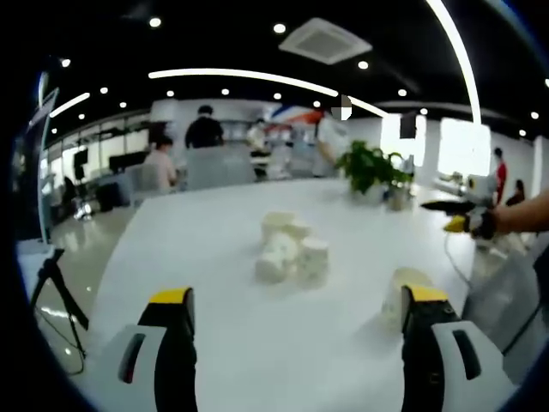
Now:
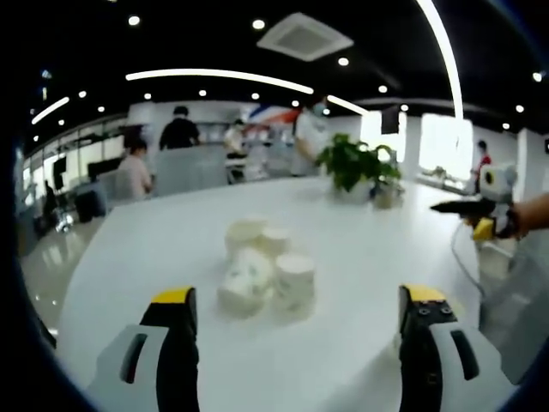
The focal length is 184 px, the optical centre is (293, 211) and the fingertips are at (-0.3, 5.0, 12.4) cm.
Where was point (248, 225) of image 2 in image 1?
[280, 215]
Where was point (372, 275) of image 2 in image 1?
[377, 263]
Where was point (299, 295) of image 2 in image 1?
[317, 267]
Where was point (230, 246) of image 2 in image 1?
[264, 232]
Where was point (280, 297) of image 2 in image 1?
[303, 268]
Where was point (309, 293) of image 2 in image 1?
[323, 265]
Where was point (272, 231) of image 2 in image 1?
[298, 221]
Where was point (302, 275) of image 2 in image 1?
[320, 251]
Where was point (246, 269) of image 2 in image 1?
[278, 248]
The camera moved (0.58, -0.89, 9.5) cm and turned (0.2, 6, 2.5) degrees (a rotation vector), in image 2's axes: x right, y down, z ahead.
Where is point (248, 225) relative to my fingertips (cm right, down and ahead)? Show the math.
In image 1: (280, 215)
Lens distortion: too large to triangulate
Depth ≈ 32.3 cm
Right of the camera ≈ -8.2 cm
Down from the camera ≈ 2.5 cm
From the fingertips = (right, down, depth) - fingertips = (-8.2, 2.5, 32.3) - (-0.3, 5.0, 12.4) = (-7.9, -2.5, 19.9) cm
If I closed now, would that point be between the fingertips? no
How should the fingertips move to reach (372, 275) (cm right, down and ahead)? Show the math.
In image 1: (377, 263)
Lens distortion: too large to triangulate
Depth ≈ 31.4 cm
Right of the camera ≈ 15.2 cm
Down from the camera ≈ 12.4 cm
From the fingertips = (right, down, depth) - fingertips = (15.2, 12.4, 31.4) - (-0.3, 5.0, 12.4) = (15.5, 7.4, 19.0) cm
If I closed now, would that point be between the fingertips? no
